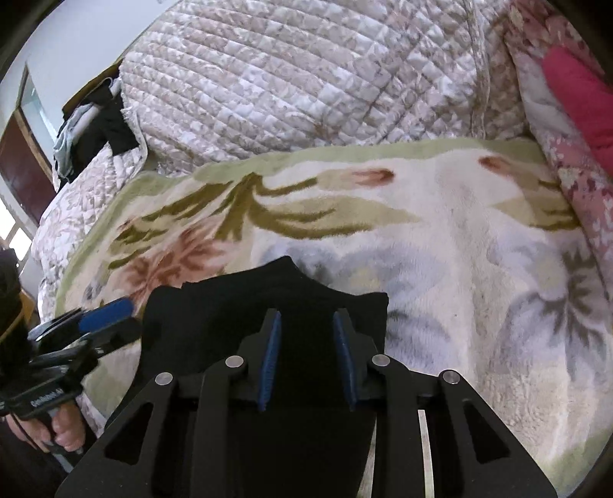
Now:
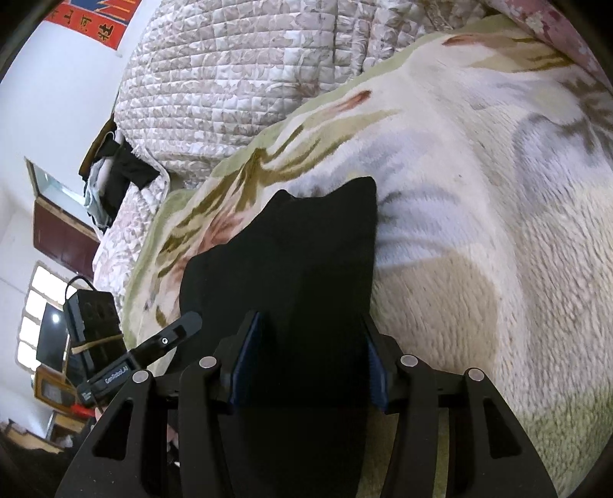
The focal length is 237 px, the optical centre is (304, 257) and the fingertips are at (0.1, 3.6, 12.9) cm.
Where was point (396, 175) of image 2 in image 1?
[405, 294]
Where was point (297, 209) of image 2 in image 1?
[309, 291]
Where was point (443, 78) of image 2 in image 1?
[471, 208]
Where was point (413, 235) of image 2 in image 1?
[410, 360]
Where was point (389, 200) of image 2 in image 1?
[395, 317]
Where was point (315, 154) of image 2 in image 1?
[325, 225]
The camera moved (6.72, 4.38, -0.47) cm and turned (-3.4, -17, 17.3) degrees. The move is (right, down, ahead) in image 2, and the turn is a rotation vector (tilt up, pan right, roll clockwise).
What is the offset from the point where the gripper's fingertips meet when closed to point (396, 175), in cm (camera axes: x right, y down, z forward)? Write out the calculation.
Match in image 1: (405, 294)
Lens distortion: noticeable, but triangulation still works here
Corrected for the turn = (405, 294) rotated by (3.4, 17, -17.3) degrees = (508, 236)
Shift in x = 508 - 396 = 112 px
Pixels from centre = 508 - 304 = 204 px
Depth = (focal length × move right - pixels from centre × move ahead) / shift = (237 × 6.72 - 204 × (-0.47)) / 112 = (1592.64 - (-95.88)) / 112 = 1688.52 / 112 = 15.1 cm
Right of the camera ≈ 6.5 cm
Down from the camera ≈ -5.8 cm
From the fingertips = (right, down, depth) - fingertips = (6.5, -5.8, 15.1) - (0.1, 3.6, 12.9) = (6.4, -9.4, 2.2) cm
Would the fingertips close on that exact spot? no
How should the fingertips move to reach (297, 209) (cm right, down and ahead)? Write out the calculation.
Match in image 1: (309, 291)
Lens distortion: small
Corrected for the turn = (309, 291) rotated by (3.4, 17, -17.3) degrees = (389, 264)
Shift in x = 389 - 297 = 92 px
Pixels from centre = 389 - 304 = 85 px
Depth = (focal length × move right - pixels from centre × move ahead) / shift = (237 × 6.72 - 85 × (-0.47)) / 92 = (1592.64 - (-39.95)) / 92 = 1632.59 / 92 = 17.7 cm
Right of the camera = (x - centre x) × depth / focal length = (297 - 304) × 17.7 / 237 = -0.5 cm
Down from the camera = (y - centre y) × depth / focal length = (209 - 257) × 17.7 / 237 = -3.6 cm
From the fingertips = (right, down, depth) - fingertips = (-0.5, -3.6, 17.7) - (0.1, 3.6, 12.9) = (-0.6, -7.2, 4.8) cm
Would the fingertips close on that exact spot? no
